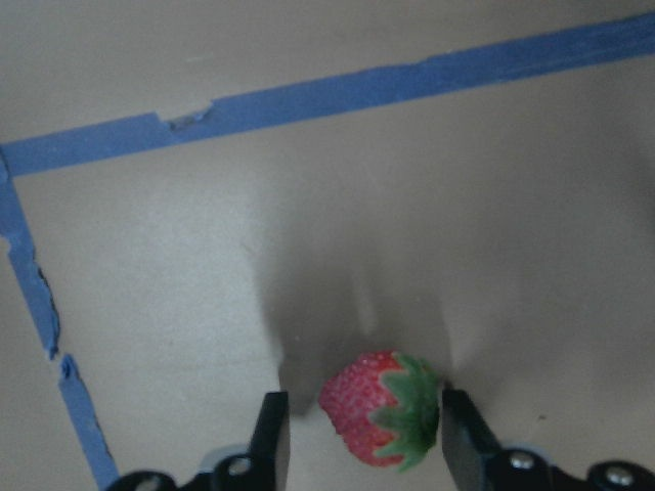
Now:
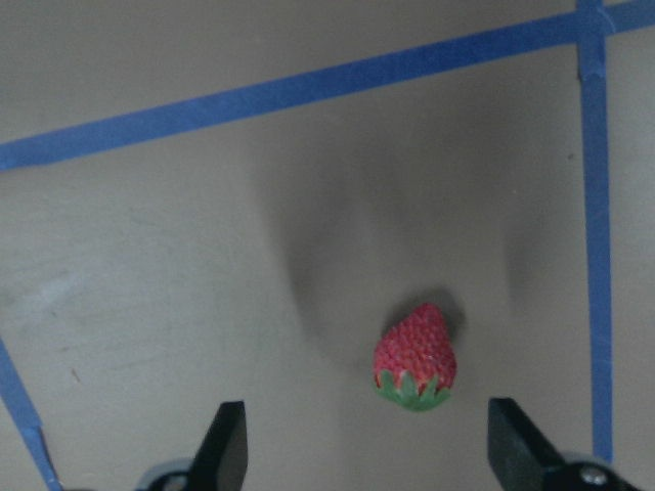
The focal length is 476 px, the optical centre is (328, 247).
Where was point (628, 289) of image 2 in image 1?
out of view
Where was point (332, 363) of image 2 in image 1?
out of view
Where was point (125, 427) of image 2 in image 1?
out of view
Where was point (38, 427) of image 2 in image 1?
out of view
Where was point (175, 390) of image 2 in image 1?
out of view
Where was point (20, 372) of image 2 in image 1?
out of view
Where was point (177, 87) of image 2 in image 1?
out of view
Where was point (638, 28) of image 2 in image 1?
out of view
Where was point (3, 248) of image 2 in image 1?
out of view
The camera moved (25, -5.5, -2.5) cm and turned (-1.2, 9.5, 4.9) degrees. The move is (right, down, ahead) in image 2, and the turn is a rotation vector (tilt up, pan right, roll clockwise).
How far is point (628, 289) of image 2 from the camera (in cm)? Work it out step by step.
Same point in image 1: out of view, so can't triangulate
Depth by eye ~ 20.3 cm
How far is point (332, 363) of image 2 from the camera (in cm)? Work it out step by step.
Same point in image 1: out of view, so can't triangulate
Depth by eye ~ 19.8 cm
